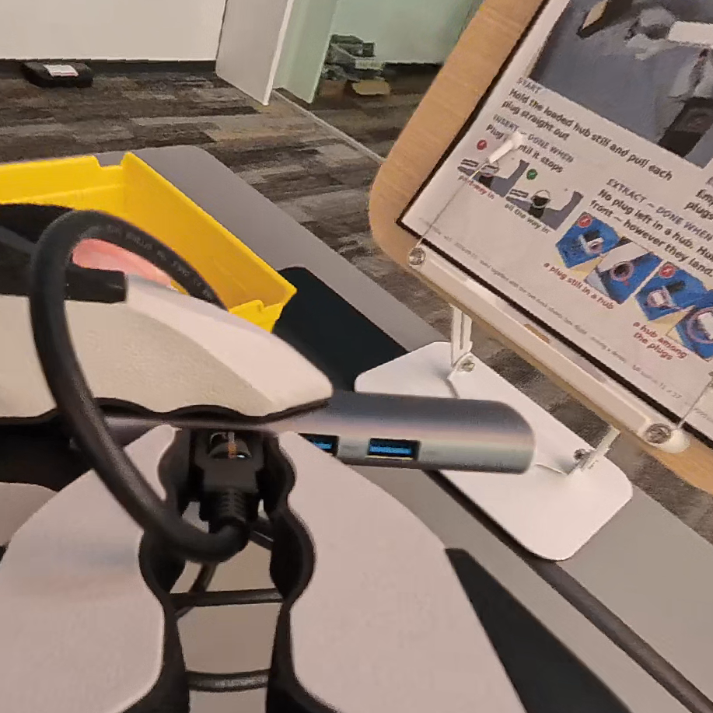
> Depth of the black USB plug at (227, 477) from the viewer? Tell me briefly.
Close to 0.121 metres.
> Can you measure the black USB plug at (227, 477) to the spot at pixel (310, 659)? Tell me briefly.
~0.056 metres
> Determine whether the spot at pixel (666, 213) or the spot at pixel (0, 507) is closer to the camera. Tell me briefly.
Should be the spot at pixel (0, 507).
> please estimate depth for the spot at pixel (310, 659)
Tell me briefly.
0.071 metres from the camera.
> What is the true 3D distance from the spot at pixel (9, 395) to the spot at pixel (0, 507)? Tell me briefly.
0.029 metres
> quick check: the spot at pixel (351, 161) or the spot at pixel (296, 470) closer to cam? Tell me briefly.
The spot at pixel (296, 470).
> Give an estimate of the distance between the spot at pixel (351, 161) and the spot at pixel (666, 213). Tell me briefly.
Just about 2.942 metres.
